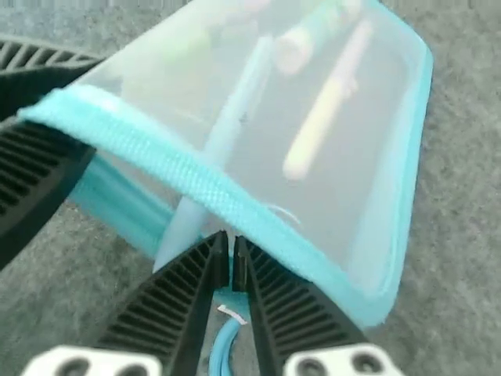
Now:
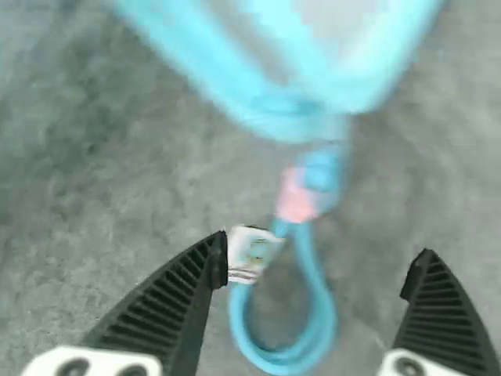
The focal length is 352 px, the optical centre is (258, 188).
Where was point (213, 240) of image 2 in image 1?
on the gripper
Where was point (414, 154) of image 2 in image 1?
[405, 327]
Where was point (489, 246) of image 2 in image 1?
out of view
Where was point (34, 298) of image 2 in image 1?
out of view
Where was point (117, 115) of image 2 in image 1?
hidden
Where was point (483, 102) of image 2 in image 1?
[461, 276]
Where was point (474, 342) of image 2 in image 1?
on the gripper
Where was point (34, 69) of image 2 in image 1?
[74, 263]
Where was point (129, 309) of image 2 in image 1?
on the gripper
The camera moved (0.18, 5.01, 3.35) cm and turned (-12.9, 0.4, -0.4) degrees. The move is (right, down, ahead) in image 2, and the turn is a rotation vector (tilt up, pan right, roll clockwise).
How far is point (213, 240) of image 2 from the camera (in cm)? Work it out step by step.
Same point in image 1: it moves with the camera, so can't triangulate
Depth ≈ 12.3 cm
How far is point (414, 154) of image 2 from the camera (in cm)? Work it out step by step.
Same point in image 1: (405, 327)
Lens distortion: small
Corrected for the turn = (405, 327) rotated by (12.9, -0.4, 0.4) degrees = (393, 242)
Shift in y = 242 - 154 = 88 px
Pixels from centre = 242 - 188 = 54 px
Depth = (focal length · move down - pixels from centre · move ahead) / shift = (352 · 5.01 - 54 · 3.35) / 88 = (1763.52 - 180.9) / 88 = 1582.62 / 88 = 18.0 cm
